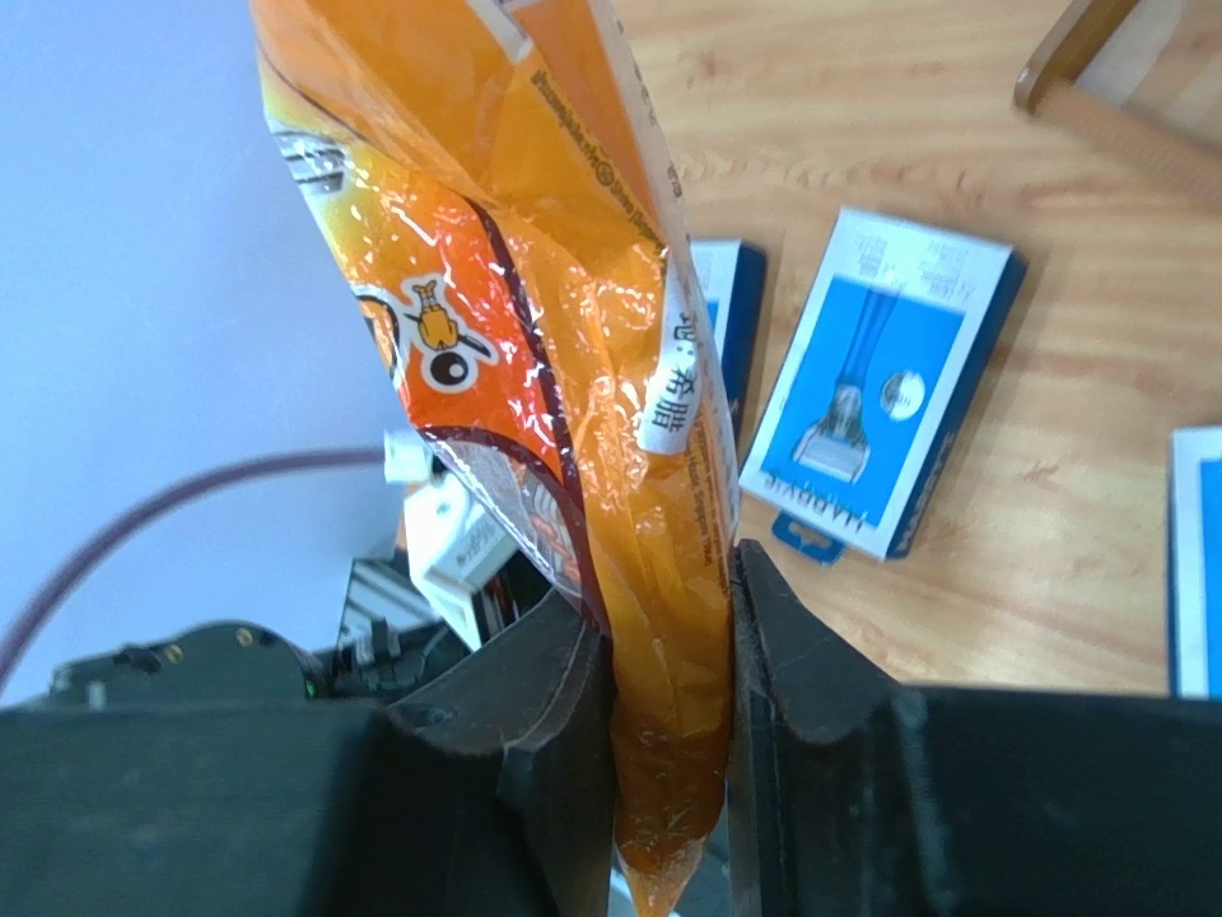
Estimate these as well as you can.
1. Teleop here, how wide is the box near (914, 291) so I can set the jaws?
Approx. 11.7 cm
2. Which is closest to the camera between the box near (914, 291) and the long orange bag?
The long orange bag
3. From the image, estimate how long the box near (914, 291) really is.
Approx. 20.9 cm
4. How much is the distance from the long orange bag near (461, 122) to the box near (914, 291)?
Approx. 43.6 cm
